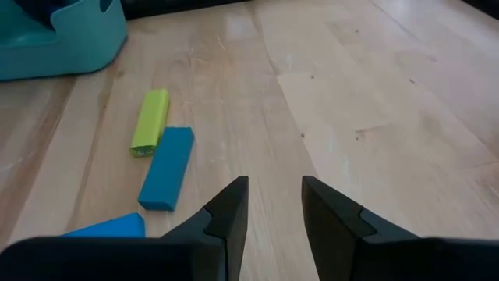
If a scanner read this picture from top to bottom, which of the yellow-green bar or the small blue wooden block at (158, 196) would get scanned last?
=> the small blue wooden block
If this photo were cut into a left photo and a right photo, which one, right or left, would the yellow-green bar mostly fit into?
=> left
